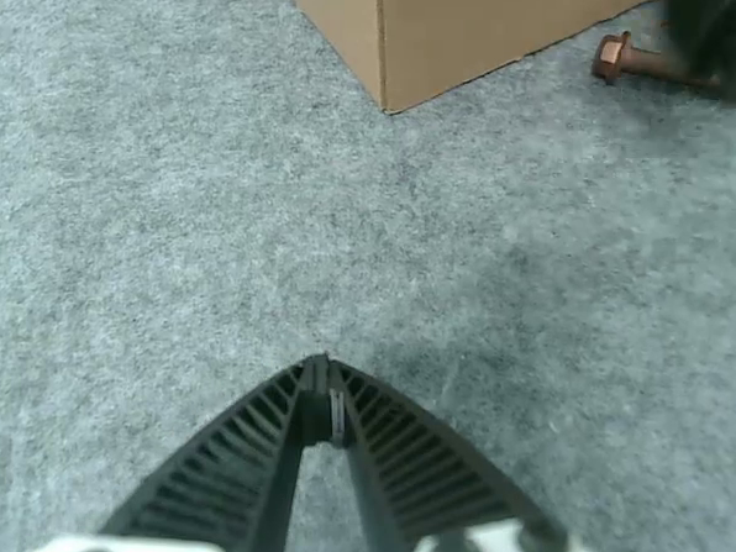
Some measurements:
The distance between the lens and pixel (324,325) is 19.3 cm.
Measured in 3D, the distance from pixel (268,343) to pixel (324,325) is 2.0 cm.
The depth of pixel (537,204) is 21.3 cm.
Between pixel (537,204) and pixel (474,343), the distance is 6.3 cm.
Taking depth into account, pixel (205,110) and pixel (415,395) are 15.6 cm apart.
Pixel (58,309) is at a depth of 20.1 cm.
